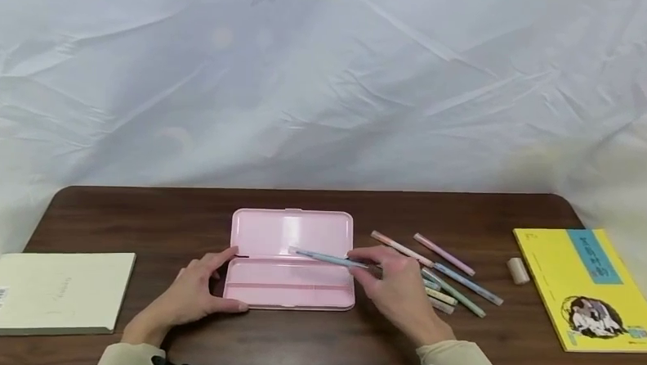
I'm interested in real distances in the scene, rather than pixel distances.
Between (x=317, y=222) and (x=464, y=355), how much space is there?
30.2 cm

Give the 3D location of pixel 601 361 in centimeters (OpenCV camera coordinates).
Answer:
(40.0, 28.5, 53.4)

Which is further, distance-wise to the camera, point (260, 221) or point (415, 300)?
point (260, 221)

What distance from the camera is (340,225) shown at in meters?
0.619

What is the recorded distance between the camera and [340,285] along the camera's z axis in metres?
0.582

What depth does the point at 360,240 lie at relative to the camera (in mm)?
645

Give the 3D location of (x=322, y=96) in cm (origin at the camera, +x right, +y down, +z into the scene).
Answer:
(-0.2, -13.3, 54.7)

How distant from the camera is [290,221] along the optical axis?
2.018 feet

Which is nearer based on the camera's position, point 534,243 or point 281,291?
point 281,291

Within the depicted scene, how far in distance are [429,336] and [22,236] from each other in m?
0.659

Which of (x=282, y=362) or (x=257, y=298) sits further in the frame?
(x=257, y=298)

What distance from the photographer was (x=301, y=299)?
557 millimetres

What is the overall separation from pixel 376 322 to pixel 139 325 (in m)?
0.331

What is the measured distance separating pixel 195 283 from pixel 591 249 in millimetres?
671

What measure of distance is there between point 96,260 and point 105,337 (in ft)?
0.466

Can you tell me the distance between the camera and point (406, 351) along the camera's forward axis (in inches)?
20.72

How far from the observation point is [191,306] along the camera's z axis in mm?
490

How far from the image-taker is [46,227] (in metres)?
0.626

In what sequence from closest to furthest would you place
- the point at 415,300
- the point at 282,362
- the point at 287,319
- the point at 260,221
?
the point at 415,300
the point at 282,362
the point at 287,319
the point at 260,221

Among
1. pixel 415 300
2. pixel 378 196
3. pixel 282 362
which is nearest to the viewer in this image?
pixel 415 300

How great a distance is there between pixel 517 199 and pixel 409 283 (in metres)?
0.457

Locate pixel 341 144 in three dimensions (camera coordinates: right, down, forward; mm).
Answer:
(30, -69, 647)

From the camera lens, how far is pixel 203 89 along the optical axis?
1.815ft
